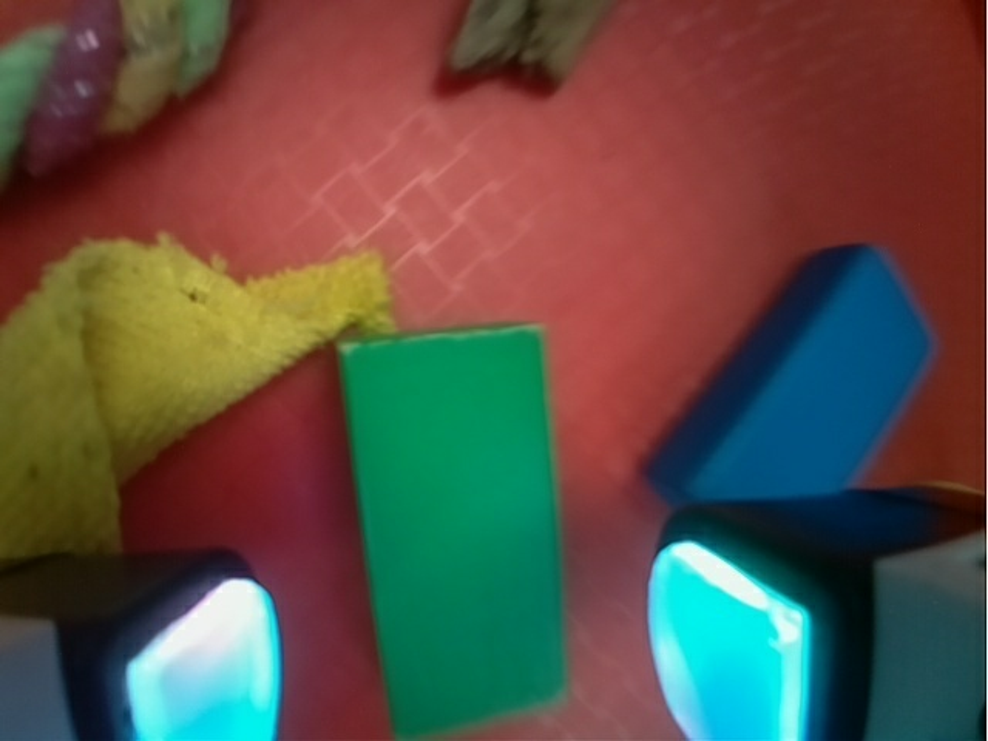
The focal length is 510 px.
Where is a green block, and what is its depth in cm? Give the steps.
Pixel: (448, 408)
Edge pixels: (365, 540), (558, 522)
Apparent size = sqrt((558 - 365)^2 + (540 - 522)^2) = 194 px
Real size: about 2.9 cm
Depth = focal length * real size / apparent size = 510 * 2.9 / 194 = 7.6 cm
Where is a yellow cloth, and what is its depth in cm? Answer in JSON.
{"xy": [135, 343], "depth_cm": 6.5}
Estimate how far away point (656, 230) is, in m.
0.09
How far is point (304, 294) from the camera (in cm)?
7.5
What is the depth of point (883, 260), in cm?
9.0
